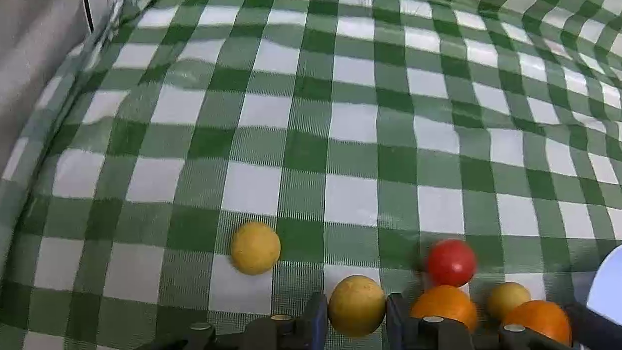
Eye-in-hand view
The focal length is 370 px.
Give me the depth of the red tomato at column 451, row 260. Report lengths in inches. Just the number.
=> 8.3
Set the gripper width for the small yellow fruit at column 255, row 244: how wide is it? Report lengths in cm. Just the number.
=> 2.6
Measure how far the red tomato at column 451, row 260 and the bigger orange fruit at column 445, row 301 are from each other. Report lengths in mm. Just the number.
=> 29
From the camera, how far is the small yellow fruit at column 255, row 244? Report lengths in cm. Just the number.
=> 18.5
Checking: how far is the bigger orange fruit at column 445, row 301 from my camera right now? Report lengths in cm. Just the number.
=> 19.0
